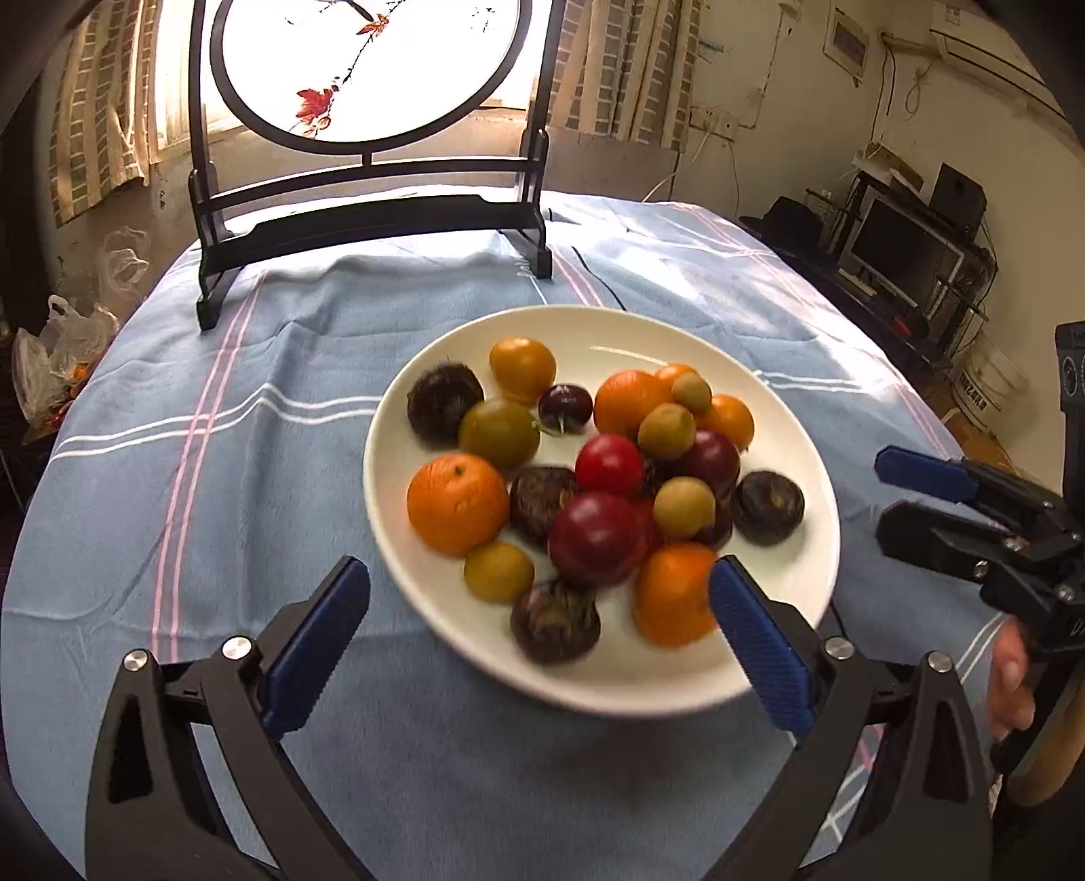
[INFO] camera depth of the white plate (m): 0.15
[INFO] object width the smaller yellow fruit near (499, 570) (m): 0.03
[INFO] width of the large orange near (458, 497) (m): 0.04
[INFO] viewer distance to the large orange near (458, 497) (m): 0.16
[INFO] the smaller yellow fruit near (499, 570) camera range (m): 0.16
